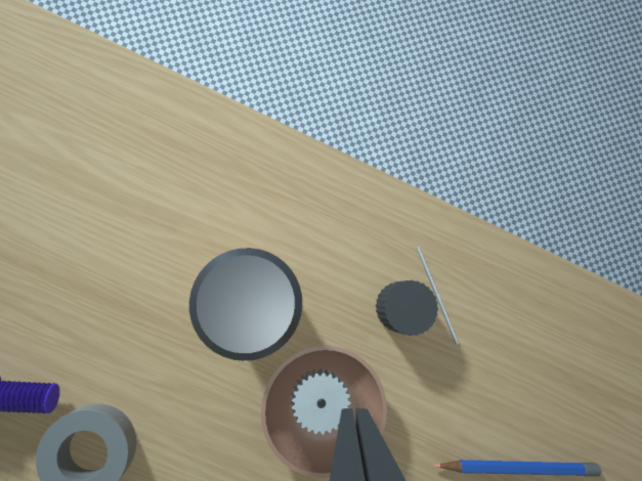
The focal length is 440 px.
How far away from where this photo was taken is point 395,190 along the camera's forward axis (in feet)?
1.18

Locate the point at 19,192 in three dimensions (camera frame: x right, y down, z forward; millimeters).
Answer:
(-223, -35, 328)

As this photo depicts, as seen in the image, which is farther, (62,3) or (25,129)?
(62,3)

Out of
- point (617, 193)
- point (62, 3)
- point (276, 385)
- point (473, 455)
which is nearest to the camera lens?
point (276, 385)

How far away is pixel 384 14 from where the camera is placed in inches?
56.05

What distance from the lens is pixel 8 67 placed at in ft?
1.11

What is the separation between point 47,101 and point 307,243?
0.743ft

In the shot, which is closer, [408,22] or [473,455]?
[473,455]

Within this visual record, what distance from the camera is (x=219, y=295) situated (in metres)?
0.20

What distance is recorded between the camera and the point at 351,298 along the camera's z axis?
1.130 feet

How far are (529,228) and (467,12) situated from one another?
2.441 ft

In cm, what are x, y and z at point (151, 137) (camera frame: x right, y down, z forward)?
(-13.2, -8.0, 34.3)

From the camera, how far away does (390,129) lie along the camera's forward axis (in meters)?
1.38

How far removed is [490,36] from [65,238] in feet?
4.97

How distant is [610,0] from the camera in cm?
152.2

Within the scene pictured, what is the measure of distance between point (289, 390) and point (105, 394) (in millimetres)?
131

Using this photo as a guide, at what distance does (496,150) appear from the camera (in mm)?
1406
